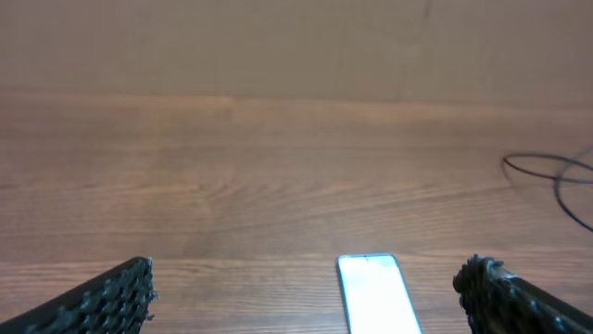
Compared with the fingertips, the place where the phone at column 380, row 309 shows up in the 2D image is lower.
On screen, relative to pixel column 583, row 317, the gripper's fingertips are higher.
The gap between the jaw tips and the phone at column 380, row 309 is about 11.1 inches.
